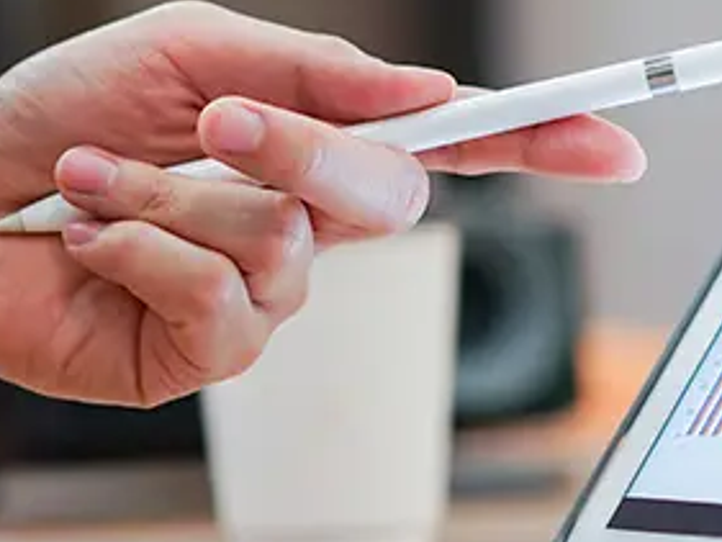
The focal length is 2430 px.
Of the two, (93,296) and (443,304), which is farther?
(443,304)

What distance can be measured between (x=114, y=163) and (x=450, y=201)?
1.17 metres

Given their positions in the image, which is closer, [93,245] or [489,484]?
[93,245]

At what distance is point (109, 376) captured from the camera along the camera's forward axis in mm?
927

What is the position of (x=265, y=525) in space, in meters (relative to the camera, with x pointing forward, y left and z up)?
(1.09, 0.04, -0.11)

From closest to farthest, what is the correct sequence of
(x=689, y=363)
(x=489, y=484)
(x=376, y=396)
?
(x=689, y=363)
(x=376, y=396)
(x=489, y=484)

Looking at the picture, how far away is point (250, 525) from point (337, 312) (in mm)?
103

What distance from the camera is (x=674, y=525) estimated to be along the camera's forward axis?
68 cm

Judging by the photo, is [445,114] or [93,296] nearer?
[445,114]

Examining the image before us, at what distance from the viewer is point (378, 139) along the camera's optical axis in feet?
2.61

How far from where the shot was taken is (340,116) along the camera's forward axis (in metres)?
0.84

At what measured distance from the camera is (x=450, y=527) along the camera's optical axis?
127 cm

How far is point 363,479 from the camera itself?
42.8 inches

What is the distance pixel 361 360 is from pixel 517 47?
270 cm

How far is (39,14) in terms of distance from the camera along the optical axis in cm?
236

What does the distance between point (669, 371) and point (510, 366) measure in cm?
92

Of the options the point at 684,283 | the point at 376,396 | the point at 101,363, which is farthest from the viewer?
the point at 684,283

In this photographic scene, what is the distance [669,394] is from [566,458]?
1.02m

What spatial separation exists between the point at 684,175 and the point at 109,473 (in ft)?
6.47

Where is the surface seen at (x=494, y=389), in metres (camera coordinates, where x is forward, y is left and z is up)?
(1.67, -0.09, -0.08)

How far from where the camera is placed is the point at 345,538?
1.09 meters

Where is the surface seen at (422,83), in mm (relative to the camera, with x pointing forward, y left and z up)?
(812, -21, 63)

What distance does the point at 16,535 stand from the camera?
137cm
